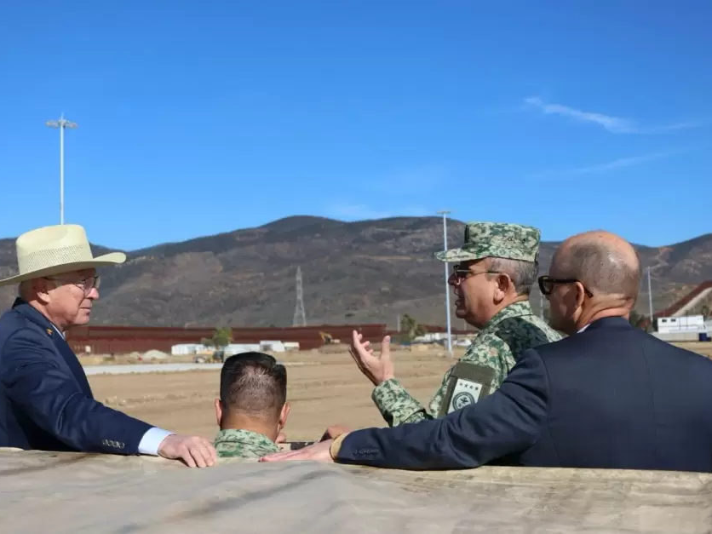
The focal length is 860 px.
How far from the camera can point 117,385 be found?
1006 inches

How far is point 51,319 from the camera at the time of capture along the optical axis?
3.62 m

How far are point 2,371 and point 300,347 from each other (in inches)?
2568

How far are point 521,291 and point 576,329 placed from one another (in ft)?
3.34

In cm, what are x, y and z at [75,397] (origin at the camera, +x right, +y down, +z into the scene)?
(-96, 44, 294)

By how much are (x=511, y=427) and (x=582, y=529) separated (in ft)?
1.52

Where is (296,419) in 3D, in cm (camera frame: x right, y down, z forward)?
(-106, 272, 1543)

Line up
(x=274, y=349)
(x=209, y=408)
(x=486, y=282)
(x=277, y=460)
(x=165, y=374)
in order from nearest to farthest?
(x=277, y=460)
(x=486, y=282)
(x=209, y=408)
(x=165, y=374)
(x=274, y=349)

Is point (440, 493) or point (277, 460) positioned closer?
point (440, 493)

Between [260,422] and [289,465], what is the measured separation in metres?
0.95

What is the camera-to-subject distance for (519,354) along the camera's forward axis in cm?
345

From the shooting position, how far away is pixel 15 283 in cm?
400

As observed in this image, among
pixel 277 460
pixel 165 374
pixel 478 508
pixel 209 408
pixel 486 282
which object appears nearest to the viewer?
pixel 478 508

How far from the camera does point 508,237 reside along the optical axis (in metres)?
3.85

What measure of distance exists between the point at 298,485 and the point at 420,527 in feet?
1.17

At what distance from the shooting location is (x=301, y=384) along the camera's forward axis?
84.7 ft

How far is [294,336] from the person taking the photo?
72797mm

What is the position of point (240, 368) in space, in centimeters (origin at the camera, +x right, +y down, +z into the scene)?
(-44, 39, 331)

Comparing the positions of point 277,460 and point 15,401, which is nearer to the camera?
point 277,460

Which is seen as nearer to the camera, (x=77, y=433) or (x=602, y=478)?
(x=602, y=478)

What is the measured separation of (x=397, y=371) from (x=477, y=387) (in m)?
30.4

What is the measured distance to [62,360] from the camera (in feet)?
10.9

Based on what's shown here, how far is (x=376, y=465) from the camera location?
2469 mm
